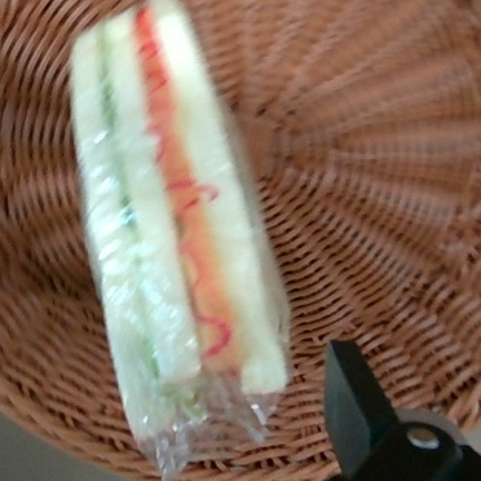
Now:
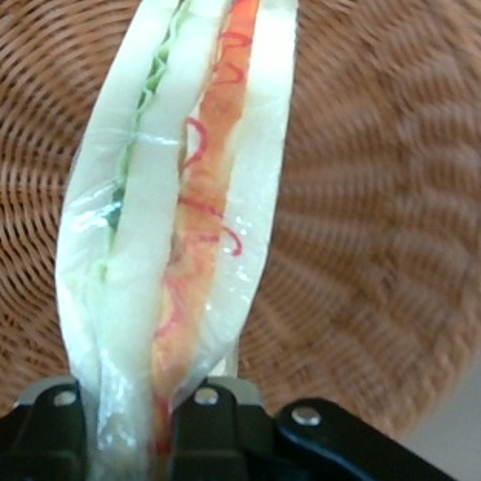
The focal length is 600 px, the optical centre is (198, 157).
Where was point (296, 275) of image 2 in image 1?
[373, 245]
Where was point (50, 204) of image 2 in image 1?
hidden
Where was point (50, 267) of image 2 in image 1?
hidden
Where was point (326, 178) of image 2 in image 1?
[412, 143]
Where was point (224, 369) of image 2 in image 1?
moved
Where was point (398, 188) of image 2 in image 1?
out of view
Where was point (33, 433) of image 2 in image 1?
on the gripper
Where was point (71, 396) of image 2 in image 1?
on the gripper
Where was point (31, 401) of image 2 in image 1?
on the gripper
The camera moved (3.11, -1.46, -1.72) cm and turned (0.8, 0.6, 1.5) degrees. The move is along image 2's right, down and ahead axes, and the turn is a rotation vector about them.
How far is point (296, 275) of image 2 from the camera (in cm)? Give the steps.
In image 1: (373, 245)
Lens distortion: small
Corrected for the turn = (373, 245) rotated by (-0.8, -0.6, -1.5) degrees = (369, 249)
Parallax in x = 369 - 296 = 73 px
Pixels from centre = 369 - 198 = 171 px
Depth = (focal length × move right - pixels from centre × move ahead) / parallax = (600 × 3.11 - 171 × (-1.72)) / 73 = (1866 - (-294.12)) / 73 = 2160.12 / 73 = 29.6 cm
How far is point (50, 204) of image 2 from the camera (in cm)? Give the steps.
In image 1: hidden, so can't triangulate
Depth ≈ 28.6 cm
